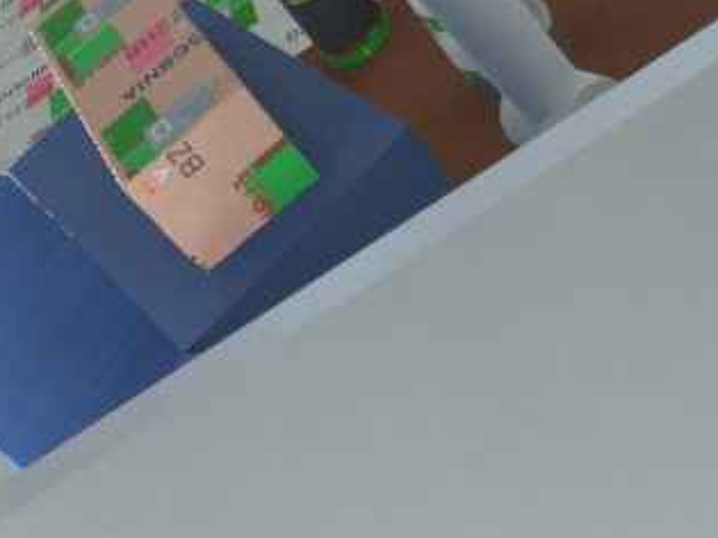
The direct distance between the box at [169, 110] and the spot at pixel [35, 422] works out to 31.7 cm.
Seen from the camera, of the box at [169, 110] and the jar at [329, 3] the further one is the jar.
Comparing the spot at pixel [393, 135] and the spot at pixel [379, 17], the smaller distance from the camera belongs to the spot at pixel [393, 135].
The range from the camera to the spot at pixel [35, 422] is 107.2 cm.
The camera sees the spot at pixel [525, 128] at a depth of 113.4 cm.
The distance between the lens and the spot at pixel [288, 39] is 294.7 cm.
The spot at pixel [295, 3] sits 150.0 cm from the camera.
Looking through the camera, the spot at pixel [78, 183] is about 98.2 cm away.
